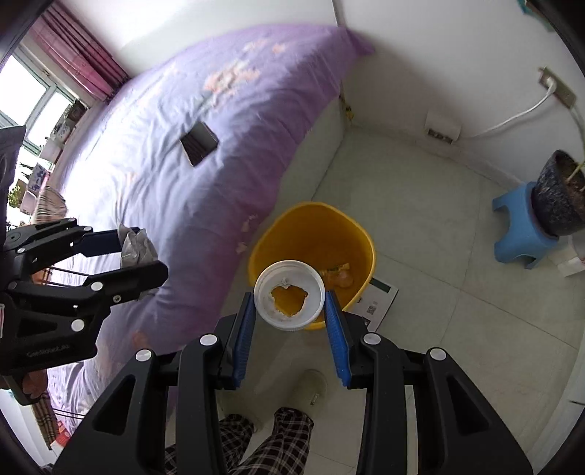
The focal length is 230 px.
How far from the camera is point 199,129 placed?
1.497 ft

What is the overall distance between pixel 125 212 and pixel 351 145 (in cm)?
87.5

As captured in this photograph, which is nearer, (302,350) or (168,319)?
(168,319)

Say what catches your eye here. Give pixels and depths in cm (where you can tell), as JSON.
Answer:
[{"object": "yellow bin", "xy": [351, 234]}, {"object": "white plastic cup", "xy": [290, 300], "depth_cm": 40.9}, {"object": "purple bed", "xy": [205, 164], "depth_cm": 39.7}]

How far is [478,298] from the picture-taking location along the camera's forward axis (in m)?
0.570

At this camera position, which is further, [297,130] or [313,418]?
[313,418]

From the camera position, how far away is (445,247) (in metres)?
0.663

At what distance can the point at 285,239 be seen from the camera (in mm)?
498

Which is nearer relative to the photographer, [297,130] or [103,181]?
[297,130]

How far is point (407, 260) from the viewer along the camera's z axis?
690 mm

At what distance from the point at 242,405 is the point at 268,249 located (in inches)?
24.86

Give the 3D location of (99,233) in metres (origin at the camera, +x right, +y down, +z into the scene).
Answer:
(-0.138, -0.005, 0.117)

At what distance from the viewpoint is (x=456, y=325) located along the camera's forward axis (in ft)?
1.871

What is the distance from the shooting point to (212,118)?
451 mm

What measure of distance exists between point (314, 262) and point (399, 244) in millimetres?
325

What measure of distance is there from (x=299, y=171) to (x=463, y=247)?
644 millimetres

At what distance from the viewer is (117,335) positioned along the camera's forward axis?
1.119ft

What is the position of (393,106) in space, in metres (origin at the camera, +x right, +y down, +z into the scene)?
(0.395, -0.521, 0.694)
